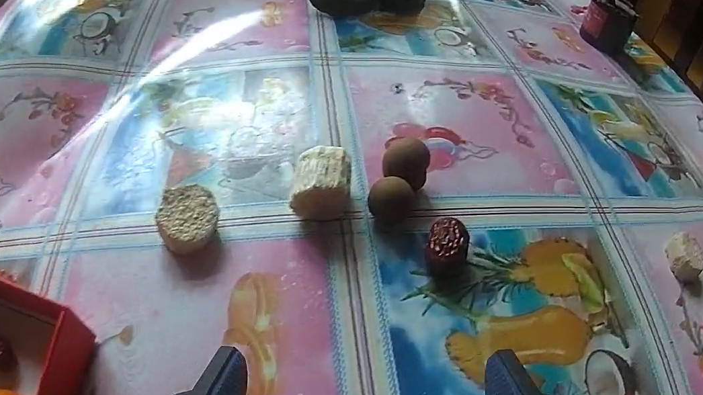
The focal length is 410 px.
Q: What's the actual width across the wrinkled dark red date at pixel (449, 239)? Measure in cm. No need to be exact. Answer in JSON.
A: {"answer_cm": 2}
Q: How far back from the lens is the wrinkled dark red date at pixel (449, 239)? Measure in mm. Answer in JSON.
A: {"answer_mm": 172}
